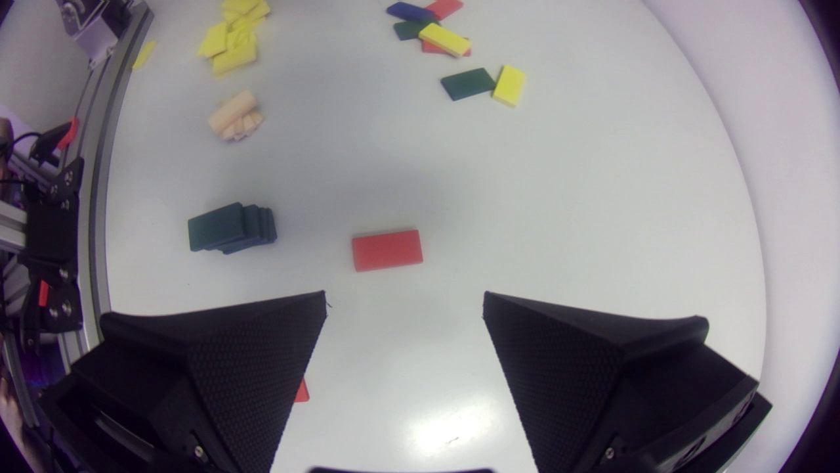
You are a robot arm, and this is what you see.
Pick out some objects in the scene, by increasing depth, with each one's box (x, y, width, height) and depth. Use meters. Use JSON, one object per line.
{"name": "dark green block", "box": [188, 202, 57, 50], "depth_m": 0.157}
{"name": "red block", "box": [352, 230, 71, 42], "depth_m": 0.184}
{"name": "yellow block", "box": [198, 22, 30, 36], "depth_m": 0.193}
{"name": "yellow block", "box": [212, 41, 45, 37], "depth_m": 0.201}
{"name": "dark green block", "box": [440, 68, 55, 33], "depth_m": 0.218}
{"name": "yellow block", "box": [492, 65, 34, 42], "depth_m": 0.220}
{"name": "yellow block", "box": [419, 23, 52, 34], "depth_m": 0.221}
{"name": "dark green block", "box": [393, 20, 47, 21], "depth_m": 0.230}
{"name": "blue block", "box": [387, 1, 49, 22], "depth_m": 0.234}

